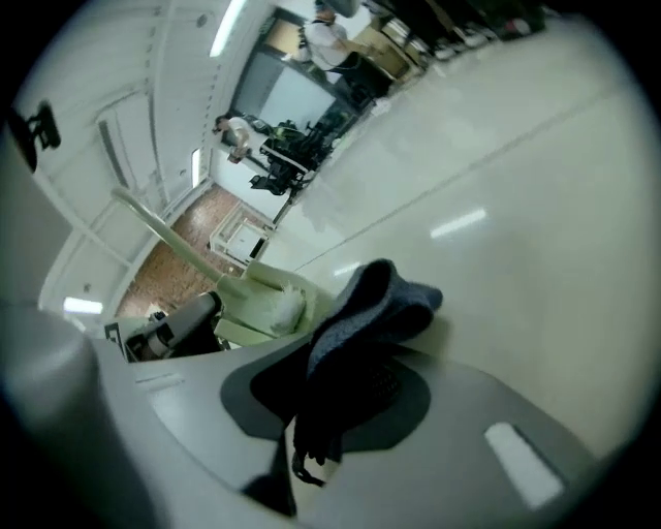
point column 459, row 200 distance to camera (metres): 0.113
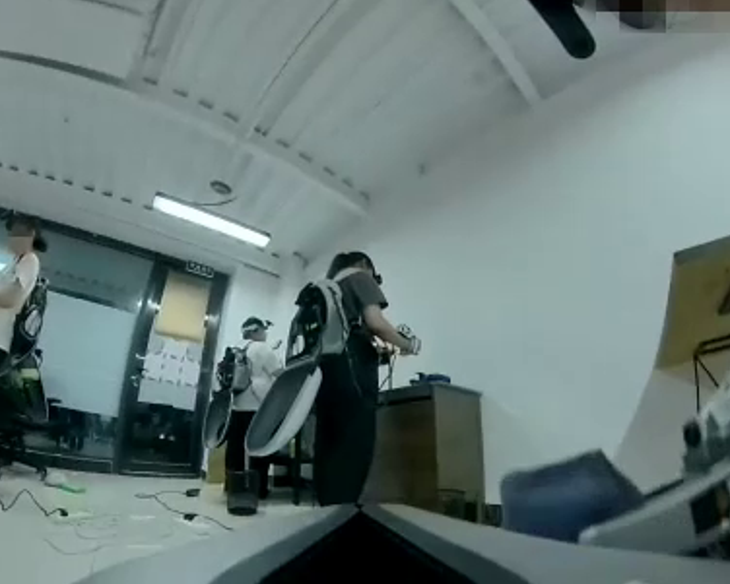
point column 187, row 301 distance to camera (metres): 3.110
